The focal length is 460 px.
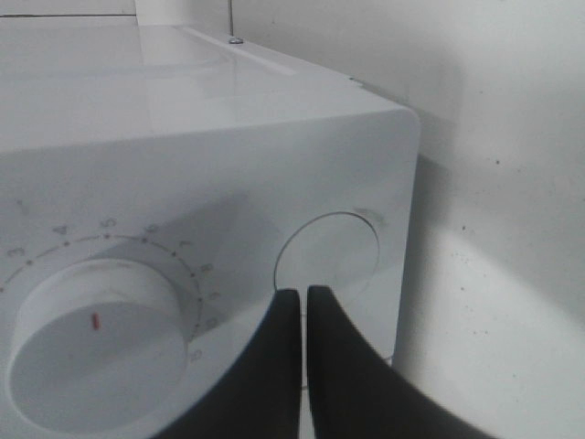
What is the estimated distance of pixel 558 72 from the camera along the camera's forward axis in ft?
0.352

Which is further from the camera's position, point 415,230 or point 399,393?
point 415,230

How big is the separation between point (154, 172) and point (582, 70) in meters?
0.098

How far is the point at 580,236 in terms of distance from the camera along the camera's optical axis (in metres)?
0.105

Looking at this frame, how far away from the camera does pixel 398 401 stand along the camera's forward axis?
0.227 feet

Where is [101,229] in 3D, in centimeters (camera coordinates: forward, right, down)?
(10.2, -4.3, 0.6)

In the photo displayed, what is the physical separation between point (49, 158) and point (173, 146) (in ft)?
0.081

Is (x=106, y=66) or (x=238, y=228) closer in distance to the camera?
(x=238, y=228)

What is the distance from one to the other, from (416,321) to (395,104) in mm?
80

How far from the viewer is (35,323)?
0.093m

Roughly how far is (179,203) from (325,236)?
42 mm

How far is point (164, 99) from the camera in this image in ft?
0.430

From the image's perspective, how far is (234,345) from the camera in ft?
0.423

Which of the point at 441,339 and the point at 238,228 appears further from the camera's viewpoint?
the point at 441,339

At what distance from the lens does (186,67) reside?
0.596 feet

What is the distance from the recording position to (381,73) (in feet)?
0.565

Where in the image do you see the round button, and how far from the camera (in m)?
(329, 251), 0.130 m

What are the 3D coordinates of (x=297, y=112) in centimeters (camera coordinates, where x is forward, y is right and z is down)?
(12.3, 0.1, -2.4)
